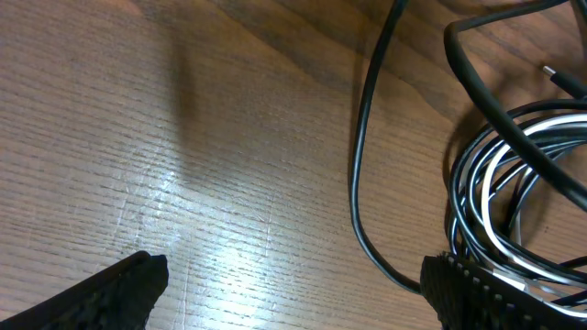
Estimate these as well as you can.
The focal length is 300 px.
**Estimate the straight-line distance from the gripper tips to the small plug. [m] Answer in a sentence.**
The gap is 0.168 m.

